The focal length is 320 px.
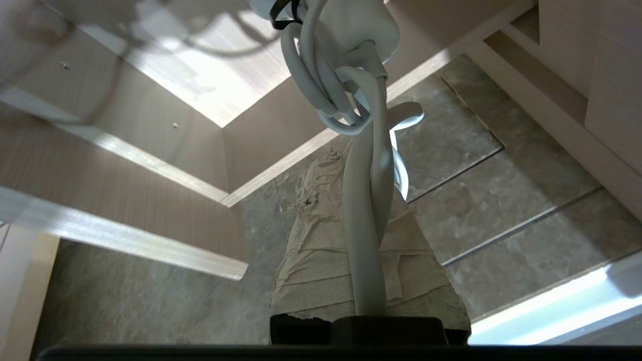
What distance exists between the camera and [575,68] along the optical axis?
9.26 inches

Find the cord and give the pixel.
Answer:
(368,200)

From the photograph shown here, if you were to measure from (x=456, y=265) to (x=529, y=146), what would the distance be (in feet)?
0.484

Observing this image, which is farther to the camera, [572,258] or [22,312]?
[22,312]

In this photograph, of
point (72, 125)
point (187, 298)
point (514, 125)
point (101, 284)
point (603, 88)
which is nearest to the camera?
point (603, 88)

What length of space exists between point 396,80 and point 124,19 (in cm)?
27.8

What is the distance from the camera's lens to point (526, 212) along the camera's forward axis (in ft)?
1.046

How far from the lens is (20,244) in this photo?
0.668 metres

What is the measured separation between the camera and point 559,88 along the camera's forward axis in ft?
0.876

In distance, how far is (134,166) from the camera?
1.065 ft

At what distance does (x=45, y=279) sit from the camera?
62.7 cm

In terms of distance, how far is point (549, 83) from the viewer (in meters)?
0.273

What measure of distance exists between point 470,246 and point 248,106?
0.326m

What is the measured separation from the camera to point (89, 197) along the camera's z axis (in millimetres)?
269

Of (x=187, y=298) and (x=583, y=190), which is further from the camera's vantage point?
(x=187, y=298)

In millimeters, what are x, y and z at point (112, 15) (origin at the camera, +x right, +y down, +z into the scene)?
(-204, -161, 313)

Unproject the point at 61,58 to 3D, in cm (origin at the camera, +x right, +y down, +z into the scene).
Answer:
(-23.8, -11.2, 29.4)

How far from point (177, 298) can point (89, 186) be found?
333 mm
